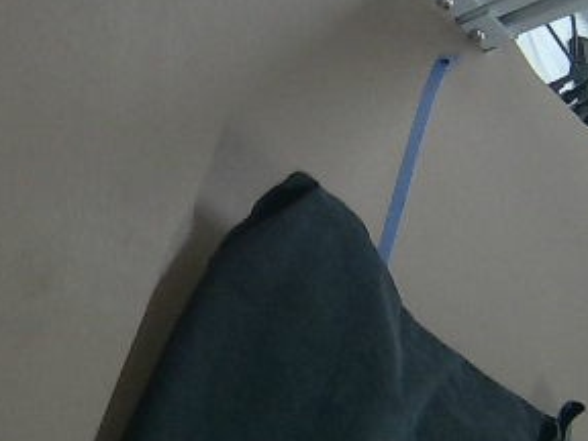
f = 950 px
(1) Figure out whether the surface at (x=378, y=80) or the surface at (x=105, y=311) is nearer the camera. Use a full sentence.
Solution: Comparing how far the surface at (x=105, y=311) and the surface at (x=378, y=80) are from the camera, the nearer is the surface at (x=105, y=311).
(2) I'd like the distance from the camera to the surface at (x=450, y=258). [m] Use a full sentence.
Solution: The distance between the camera and the surface at (x=450, y=258) comes out to 0.559 m.
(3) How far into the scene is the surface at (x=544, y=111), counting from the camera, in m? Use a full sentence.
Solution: From the lens, the surface at (x=544, y=111) is about 0.656 m away.
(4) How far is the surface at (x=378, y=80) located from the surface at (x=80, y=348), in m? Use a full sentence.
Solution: The direct distance between the surface at (x=378, y=80) and the surface at (x=80, y=348) works out to 0.248 m.
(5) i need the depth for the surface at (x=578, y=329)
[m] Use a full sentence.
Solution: In camera coordinates, the surface at (x=578, y=329) has a depth of 0.637 m.
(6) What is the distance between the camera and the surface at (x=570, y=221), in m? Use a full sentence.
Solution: The surface at (x=570, y=221) is at a depth of 0.654 m.
